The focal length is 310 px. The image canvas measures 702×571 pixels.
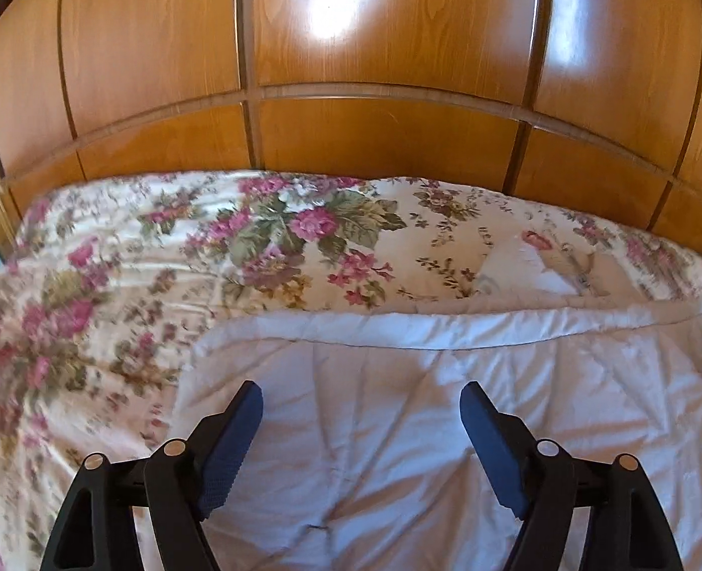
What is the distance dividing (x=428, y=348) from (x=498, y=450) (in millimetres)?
71

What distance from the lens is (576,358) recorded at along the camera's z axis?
125mm

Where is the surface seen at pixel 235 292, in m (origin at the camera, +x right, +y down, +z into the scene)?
(-0.105, 0.005, 0.271)

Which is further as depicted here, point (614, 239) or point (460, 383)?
point (614, 239)

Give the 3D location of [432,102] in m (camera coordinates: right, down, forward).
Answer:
(0.108, -0.251, 0.361)

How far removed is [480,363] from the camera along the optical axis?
5.29 inches

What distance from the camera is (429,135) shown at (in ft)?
1.294

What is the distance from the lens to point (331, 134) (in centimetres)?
40.5

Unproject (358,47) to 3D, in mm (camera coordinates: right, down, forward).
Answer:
(7, -308, 315)

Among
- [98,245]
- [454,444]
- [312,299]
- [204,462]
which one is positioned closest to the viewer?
[204,462]

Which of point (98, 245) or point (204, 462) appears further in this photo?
point (98, 245)

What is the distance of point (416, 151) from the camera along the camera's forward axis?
0.412 meters

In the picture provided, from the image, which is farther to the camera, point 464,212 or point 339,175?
point 339,175

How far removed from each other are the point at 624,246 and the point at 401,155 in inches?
14.85

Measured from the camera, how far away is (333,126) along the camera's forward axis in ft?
1.301

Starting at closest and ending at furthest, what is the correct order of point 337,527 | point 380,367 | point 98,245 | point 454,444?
point 337,527 → point 454,444 → point 380,367 → point 98,245

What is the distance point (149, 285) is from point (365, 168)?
1.076 ft

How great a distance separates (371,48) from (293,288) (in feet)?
1.052

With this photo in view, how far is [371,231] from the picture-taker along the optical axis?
1.078 feet

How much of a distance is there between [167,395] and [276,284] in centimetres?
13.8

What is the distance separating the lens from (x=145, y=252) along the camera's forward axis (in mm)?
312

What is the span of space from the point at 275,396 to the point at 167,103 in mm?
474

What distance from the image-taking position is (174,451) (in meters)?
0.066
